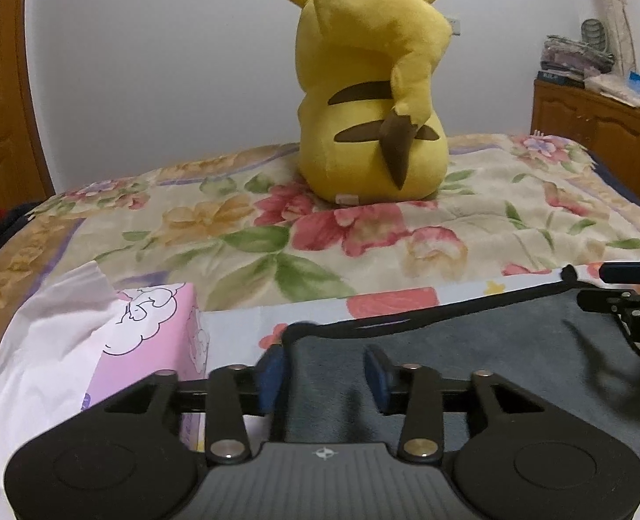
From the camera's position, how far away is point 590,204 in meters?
0.47

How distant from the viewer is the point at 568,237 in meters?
0.37

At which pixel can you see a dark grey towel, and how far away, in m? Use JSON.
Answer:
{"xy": [476, 350], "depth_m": 0.199}

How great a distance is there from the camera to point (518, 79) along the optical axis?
4.298ft

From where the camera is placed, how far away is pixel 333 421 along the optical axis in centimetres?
16.1

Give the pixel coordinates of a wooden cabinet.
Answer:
(608, 120)

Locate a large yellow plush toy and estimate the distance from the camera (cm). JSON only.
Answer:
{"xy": [367, 91], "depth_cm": 39.7}

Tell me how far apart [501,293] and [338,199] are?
0.27 metres

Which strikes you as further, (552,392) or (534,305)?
(534,305)

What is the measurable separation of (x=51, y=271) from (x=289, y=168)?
0.43 meters

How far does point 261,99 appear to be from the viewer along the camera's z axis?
4.116ft

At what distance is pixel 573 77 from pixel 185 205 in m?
1.76

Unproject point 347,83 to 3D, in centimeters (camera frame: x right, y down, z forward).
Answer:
(3.7, -24.4, 40.4)

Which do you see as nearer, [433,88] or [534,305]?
[534,305]

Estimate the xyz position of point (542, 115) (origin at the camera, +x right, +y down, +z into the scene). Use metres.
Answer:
(1.197, -0.803, 1.345)

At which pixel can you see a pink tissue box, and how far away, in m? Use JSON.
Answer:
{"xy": [146, 337], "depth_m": 0.154}

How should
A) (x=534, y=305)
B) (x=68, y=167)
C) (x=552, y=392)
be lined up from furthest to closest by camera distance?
(x=68, y=167) → (x=534, y=305) → (x=552, y=392)

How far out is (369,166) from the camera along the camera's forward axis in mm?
411

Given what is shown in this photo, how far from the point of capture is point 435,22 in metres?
0.33

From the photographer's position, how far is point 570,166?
63.9 centimetres

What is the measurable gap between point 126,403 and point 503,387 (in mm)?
109
